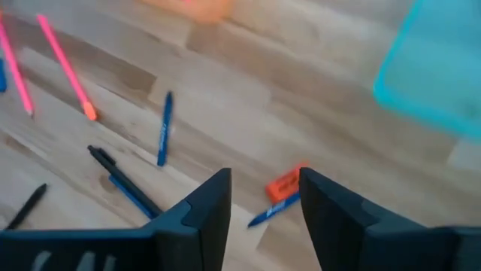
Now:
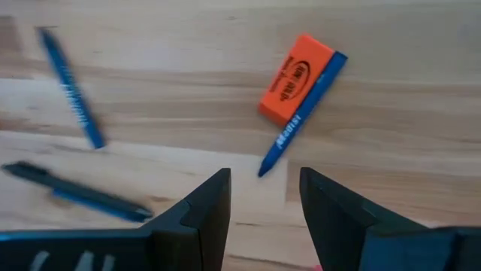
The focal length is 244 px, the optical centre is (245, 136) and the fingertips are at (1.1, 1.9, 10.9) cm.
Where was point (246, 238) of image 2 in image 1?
[231, 266]
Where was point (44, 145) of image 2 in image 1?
[124, 147]
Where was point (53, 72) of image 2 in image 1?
[160, 113]
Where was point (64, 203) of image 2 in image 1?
[110, 187]
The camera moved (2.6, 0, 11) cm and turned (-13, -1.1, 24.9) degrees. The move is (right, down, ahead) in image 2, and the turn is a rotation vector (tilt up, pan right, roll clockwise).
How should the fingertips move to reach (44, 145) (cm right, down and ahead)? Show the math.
Match in image 1: (124, 147)
Lens distortion: small
With the camera's turn undone = (124, 147) rotated by (13, 1.1, -24.9) degrees = (134, 142)
Disparity in x = 134 - 44 = 90 px
Pixels from centre = 134 - 245 = -111 px
Depth = (focal length * move right - pixels from centre * move ahead) / disparity = (244 * 2.6 - (-111) * 11) / 90 = (634.4 - (-1221)) / 90 = 1855.4 / 90 = 20.6 cm
Right of the camera ≈ -17.2 cm
Down from the camera ≈ 0.8 cm
Offset = (right, down, depth) - fingertips = (-17.2, 0.8, 20.6) - (1.1, 1.9, 10.9) = (-18.3, -1.1, 9.7) cm
Is that point where the fingertips would close? no
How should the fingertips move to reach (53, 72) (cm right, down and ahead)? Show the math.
Match in image 1: (160, 113)
Lens distortion: small
With the camera's turn undone = (160, 113) rotated by (13, 1.1, -24.9) degrees = (149, 96)
Disparity in x = 149 - 53 = 96 px
Pixels from centre = 149 - 245 = -96 px
Depth = (focal length * move right - pixels from centre * move ahead) / disparity = (244 * 2.6 - (-96) * 11) / 96 = (634.4 - (-1056)) / 96 = 1690.4 / 96 = 17.6 cm
Right of the camera ≈ -14.0 cm
Down from the camera ≈ -4.6 cm
Offset = (right, down, depth) - fingertips = (-14.0, -4.6, 17.6) - (1.1, 1.9, 10.9) = (-15.1, -6.5, 6.7) cm
Is that point where the fingertips would close? no
